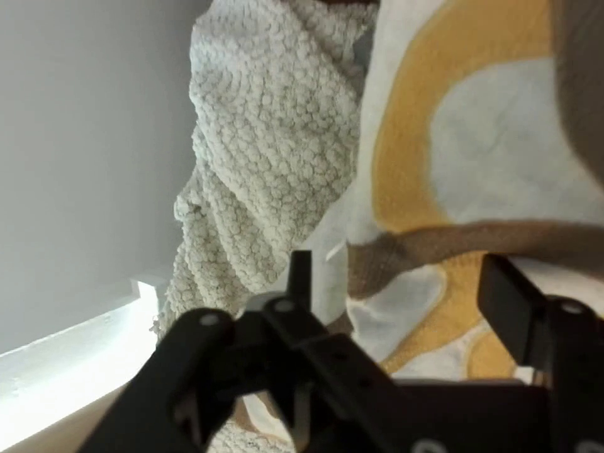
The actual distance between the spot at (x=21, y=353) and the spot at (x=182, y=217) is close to 0.365 m.
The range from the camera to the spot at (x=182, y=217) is 0.592 m.
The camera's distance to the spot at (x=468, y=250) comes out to 0.161 m.
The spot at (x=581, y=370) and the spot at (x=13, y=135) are 0.722 m apart.
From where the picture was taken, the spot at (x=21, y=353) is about 0.714 m away.
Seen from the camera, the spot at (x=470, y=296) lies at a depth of 0.171 m.
